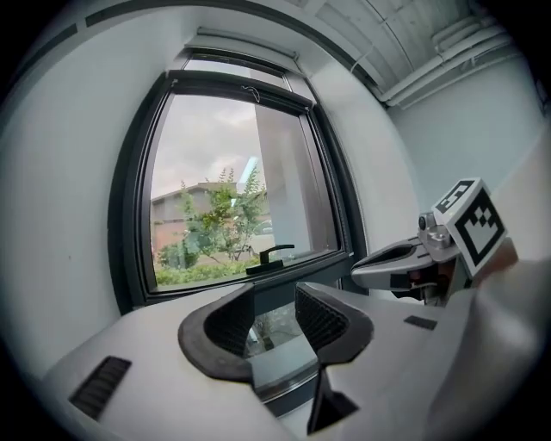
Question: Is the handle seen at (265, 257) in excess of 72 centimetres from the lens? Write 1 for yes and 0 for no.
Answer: 0

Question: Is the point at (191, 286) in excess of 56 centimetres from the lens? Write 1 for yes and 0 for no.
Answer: 0

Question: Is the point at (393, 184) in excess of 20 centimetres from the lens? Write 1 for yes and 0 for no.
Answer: 1

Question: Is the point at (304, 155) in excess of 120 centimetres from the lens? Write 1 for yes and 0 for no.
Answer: 0

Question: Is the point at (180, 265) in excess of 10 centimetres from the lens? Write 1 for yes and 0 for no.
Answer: 1

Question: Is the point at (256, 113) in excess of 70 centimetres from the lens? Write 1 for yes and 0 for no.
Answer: 0

